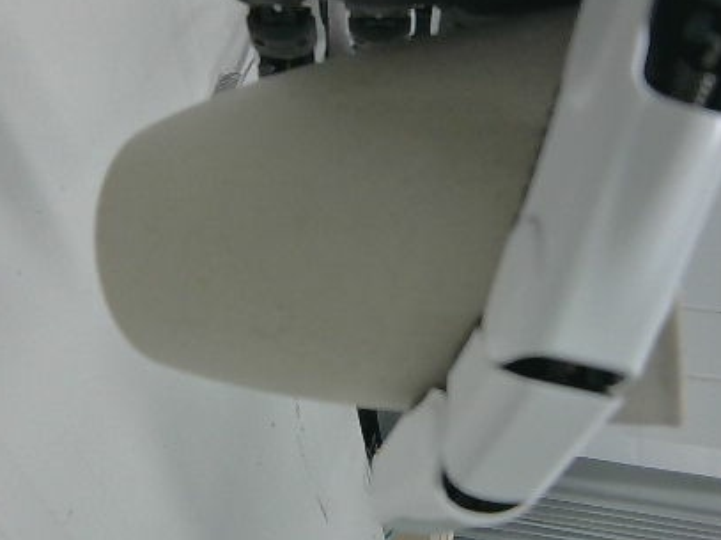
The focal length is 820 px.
What's the camera's distance to point (112, 266)?
Options: 16 cm | 9 cm
-> 16 cm
Tell me which of point (379, 356) and point (179, 386) is more distant from the lens.
Options: point (179, 386) | point (379, 356)
-> point (179, 386)
Need depth of point (379, 80) from the camera.
Options: 7 cm | 14 cm
-> 14 cm
How far into the scene is point (633, 71), counting from the camera?
Options: 9 cm | 3 cm | 5 cm | 16 cm
-> 9 cm
